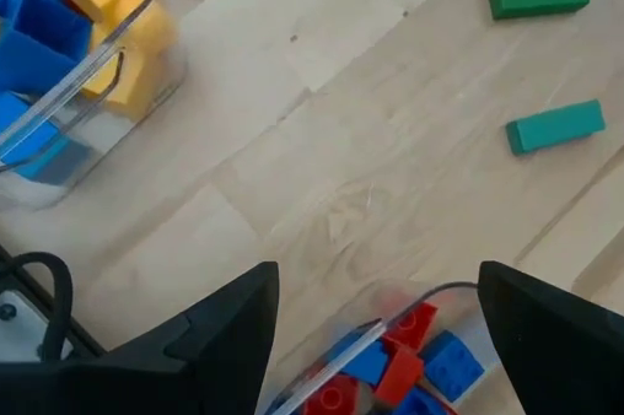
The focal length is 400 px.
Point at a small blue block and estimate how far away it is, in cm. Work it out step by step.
Pixel: (453, 370)
Opposite edges: (431, 383), (466, 347)
Apparent span = sqrt((466 - 431)**2 + (383 - 347)**2) = 50 px
True span ~ 3.4 cm
Depth = focal length * true span / apparent span = 400 * 3.4 / 50 = 27.2 cm
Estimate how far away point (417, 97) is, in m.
0.288
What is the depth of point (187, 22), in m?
0.262
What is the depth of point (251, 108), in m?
0.267
